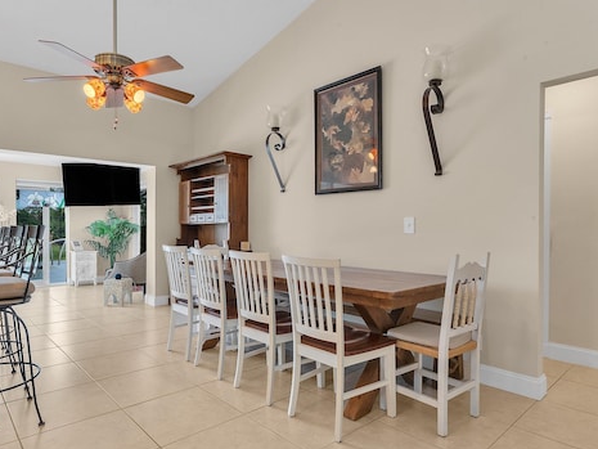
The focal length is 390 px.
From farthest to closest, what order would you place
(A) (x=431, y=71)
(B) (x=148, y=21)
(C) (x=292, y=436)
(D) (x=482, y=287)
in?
(B) (x=148, y=21) > (A) (x=431, y=71) > (D) (x=482, y=287) > (C) (x=292, y=436)

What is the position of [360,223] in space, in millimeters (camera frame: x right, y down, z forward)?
(538, -5, 3573)

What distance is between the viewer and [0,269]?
2.86 meters

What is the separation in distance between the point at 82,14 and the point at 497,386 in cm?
467

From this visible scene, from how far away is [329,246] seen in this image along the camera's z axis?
3.81 metres

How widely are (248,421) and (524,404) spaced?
5.78 ft

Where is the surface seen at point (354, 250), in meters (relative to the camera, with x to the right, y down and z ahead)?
(0.49, 0.24, 3.60)

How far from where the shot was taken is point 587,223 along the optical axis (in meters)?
3.35

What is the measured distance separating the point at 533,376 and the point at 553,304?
41.3 inches

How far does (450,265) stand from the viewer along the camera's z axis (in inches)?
84.7

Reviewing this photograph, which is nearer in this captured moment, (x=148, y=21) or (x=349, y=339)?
(x=349, y=339)

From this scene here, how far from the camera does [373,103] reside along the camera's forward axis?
3471 millimetres

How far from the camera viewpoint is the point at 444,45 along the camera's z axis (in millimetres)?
3000

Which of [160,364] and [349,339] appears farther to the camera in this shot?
[160,364]

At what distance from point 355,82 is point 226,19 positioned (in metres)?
1.55

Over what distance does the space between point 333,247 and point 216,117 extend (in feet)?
8.84

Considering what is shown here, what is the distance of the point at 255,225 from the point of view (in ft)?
15.3

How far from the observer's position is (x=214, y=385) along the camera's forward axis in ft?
8.73

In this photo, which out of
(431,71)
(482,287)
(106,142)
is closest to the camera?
(482,287)

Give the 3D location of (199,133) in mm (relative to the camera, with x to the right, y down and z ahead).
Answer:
(-1462, -1324, 5613)

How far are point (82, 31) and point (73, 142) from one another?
132 centimetres

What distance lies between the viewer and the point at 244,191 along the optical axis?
472cm

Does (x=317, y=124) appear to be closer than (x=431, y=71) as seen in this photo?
No
